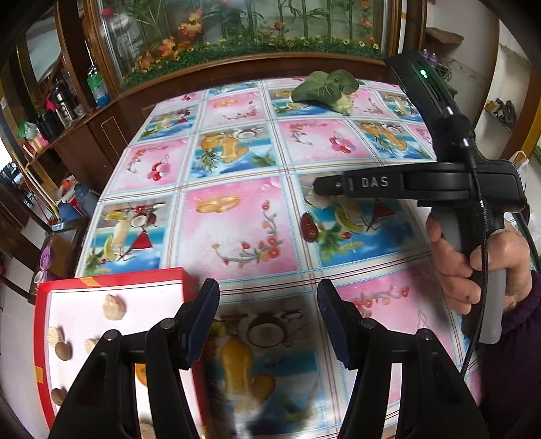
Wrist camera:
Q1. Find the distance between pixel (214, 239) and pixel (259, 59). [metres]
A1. Just about 1.165 metres.

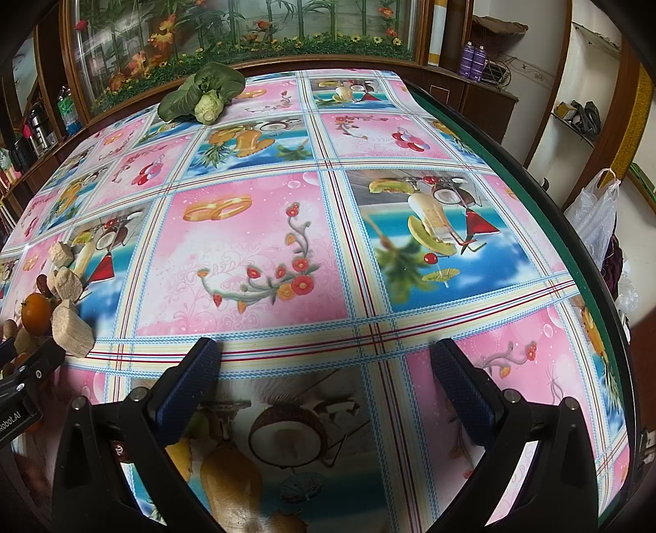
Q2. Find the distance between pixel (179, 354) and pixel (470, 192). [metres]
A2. Just about 0.248 metres.

